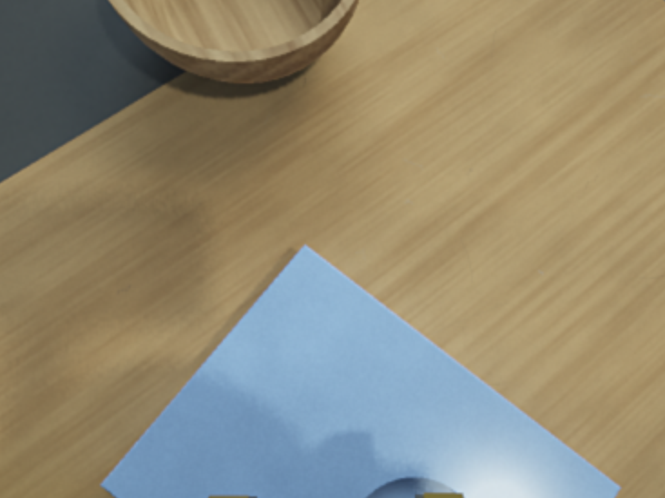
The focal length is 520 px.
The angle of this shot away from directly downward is 17 deg.
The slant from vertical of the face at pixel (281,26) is 90 deg.
